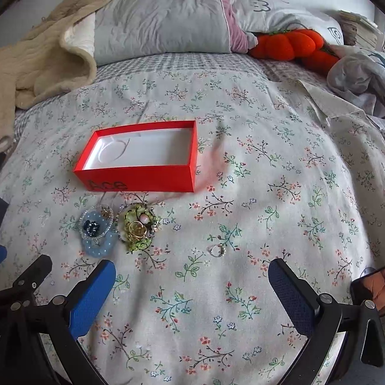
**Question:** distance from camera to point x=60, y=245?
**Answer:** 22.7 centimetres

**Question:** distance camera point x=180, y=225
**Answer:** 23.5 centimetres

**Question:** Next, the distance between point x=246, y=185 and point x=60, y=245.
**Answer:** 30.6 centimetres

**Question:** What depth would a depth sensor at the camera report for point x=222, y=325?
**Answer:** 16.1 centimetres

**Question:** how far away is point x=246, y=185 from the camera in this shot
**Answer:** 26.3 centimetres

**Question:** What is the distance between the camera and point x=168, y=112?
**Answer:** 37.5 centimetres

